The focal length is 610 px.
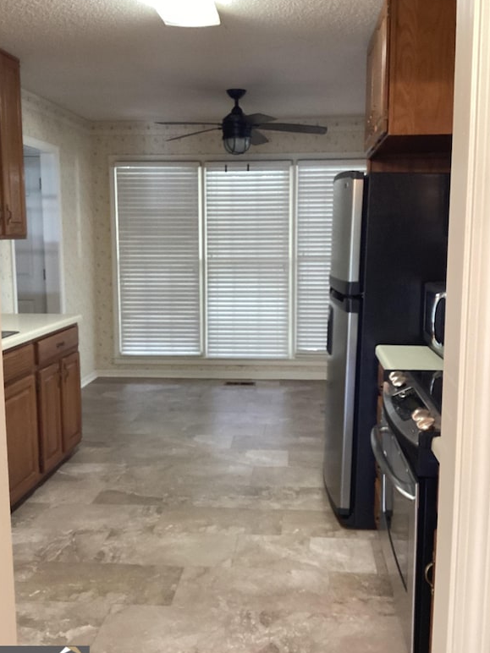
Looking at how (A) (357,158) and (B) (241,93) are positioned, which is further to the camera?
(A) (357,158)

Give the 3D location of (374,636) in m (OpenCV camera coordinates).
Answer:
(0.47, 1.12, 2.20)

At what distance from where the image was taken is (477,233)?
923mm

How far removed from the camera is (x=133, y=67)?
3.86m

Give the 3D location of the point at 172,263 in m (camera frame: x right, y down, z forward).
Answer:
(-0.73, -0.63, 6.10)

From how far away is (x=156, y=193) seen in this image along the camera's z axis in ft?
19.7

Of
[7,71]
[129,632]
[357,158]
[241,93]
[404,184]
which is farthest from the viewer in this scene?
[357,158]

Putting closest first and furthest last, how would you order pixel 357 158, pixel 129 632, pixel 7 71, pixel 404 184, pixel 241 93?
pixel 129 632, pixel 404 184, pixel 7 71, pixel 241 93, pixel 357 158

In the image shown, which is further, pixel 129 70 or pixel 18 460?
pixel 129 70

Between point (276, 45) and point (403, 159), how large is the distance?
969mm

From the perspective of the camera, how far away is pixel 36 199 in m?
5.29

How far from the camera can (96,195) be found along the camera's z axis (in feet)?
20.0

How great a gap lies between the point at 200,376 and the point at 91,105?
2756 millimetres

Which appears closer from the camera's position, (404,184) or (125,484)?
(404,184)

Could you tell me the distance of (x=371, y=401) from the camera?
2934 mm

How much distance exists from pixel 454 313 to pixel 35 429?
293 centimetres

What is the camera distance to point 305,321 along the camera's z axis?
606 centimetres

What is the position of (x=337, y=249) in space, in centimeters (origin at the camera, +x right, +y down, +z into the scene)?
(47, -39, 310)

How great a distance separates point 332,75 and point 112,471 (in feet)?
9.75

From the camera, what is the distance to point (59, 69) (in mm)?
3949

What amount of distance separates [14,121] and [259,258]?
9.39ft

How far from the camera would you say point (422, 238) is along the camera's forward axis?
2.82 m

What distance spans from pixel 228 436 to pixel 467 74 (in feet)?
12.2
